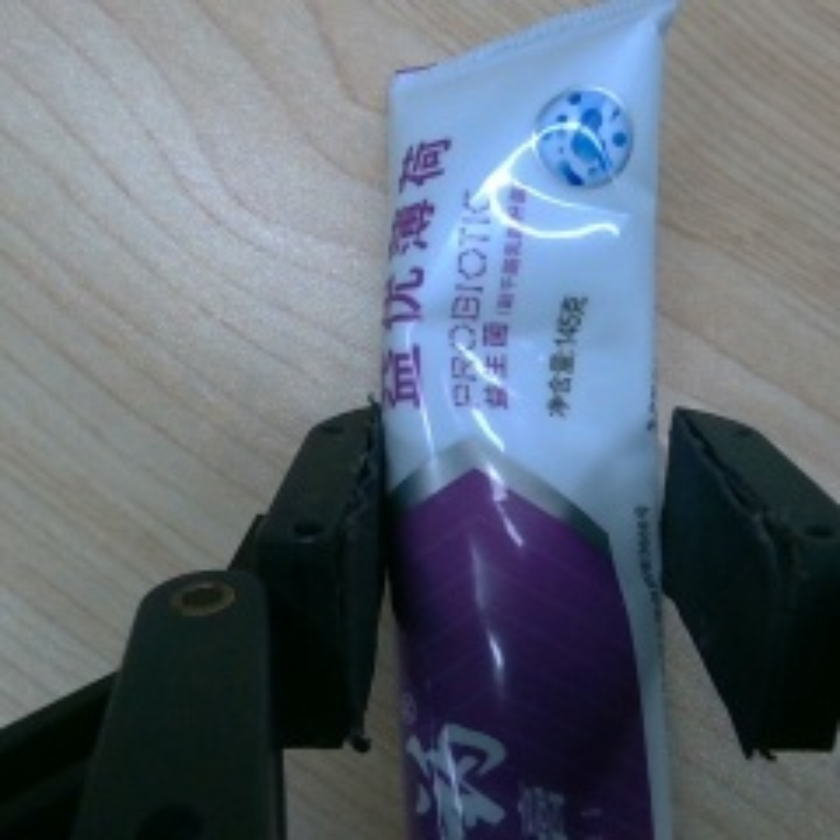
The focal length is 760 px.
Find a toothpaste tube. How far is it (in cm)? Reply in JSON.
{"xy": [516, 393], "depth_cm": 9.8}
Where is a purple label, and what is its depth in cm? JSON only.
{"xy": [519, 701], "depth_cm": 8.9}
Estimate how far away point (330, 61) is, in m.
0.124
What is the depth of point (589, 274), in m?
0.099
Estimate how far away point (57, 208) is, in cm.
12.1
